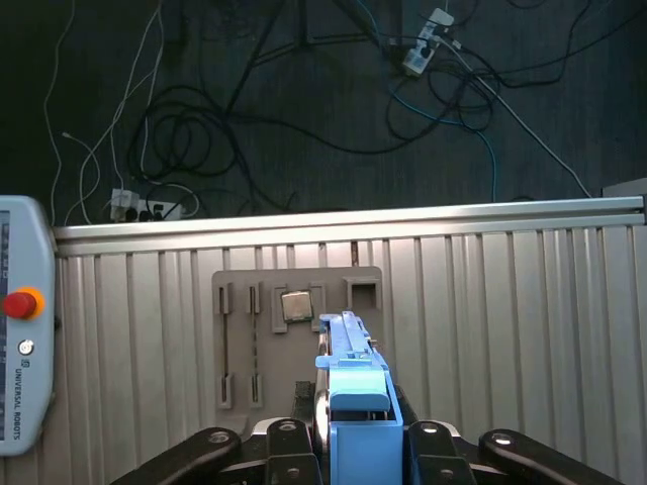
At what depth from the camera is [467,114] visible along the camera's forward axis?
136.4cm

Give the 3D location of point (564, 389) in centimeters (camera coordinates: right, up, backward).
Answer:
(30.7, -18.1, -50.5)

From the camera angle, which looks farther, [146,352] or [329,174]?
[329,174]

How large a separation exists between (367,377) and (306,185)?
123.8 cm

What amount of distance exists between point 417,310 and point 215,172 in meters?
1.006

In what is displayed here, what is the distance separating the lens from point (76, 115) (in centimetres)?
132.5

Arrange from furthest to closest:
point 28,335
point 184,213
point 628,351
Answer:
1. point 184,213
2. point 628,351
3. point 28,335

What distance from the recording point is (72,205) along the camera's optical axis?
1.313m

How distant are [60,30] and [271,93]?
742 mm

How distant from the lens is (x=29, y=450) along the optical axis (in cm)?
48.2

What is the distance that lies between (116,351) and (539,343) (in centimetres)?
52.9

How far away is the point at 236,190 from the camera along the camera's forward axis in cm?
132.5

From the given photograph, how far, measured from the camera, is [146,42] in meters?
1.328

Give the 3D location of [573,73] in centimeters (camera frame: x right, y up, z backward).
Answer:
(87.0, 60.6, -137.5)

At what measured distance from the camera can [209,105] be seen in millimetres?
1329

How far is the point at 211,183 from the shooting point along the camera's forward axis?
1324 millimetres

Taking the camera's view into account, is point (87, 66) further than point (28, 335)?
Yes
